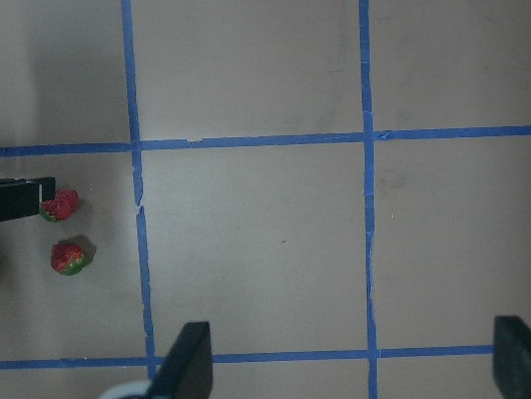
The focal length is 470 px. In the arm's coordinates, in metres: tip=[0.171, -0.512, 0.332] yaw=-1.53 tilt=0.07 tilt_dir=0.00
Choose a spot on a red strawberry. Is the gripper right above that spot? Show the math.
Red strawberry: at (57, 209)
Spot straight below the gripper: (328, 207)
Gap right in the image ≈ -0.271 m
Gap up in the image ≈ 0.007 m
Image right, in the arm's axes = (cos(yaw), sin(yaw)) = (cos(-1.53), sin(-1.53)) = (0.041, -0.999)
Image up, in the arm's axes = (-sin(yaw), cos(yaw)) = (0.999, 0.041)
Move = gap right × image right + gap up × image up = -0.271 × (0.041, -0.999) + 0.007 × (0.999, 0.041) = (-0.004, 0.271) m
Target = tip + move = (0.171, -0.512) + (-0.004, 0.271) = (0.167, -0.241) m
Distance to move = √((-0.004)² + 0.271²) = 0.271 m
Lined up (within 0.02 m)? 0.271 ≥ 0.02, so no
